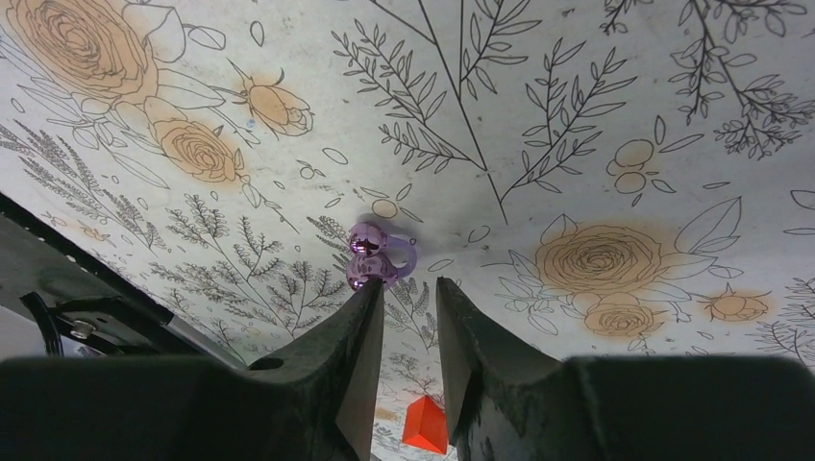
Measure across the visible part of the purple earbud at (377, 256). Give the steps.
Physical size ≈ 2.3 cm
Endpoints: (354, 256), (416, 256)
Apparent size = 416 - 354 = 62 px
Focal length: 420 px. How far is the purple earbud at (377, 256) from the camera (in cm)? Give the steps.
Distance = focal length · physical size / apparent size = 420 · 2.3 / 62 = 15.6 cm
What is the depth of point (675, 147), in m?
0.106
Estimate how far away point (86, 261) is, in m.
0.215
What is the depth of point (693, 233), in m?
0.128
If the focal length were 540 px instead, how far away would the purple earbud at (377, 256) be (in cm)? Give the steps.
Distance = focal length · physical size / apparent size = 540 · 2.3 / 62 = 20.0 cm
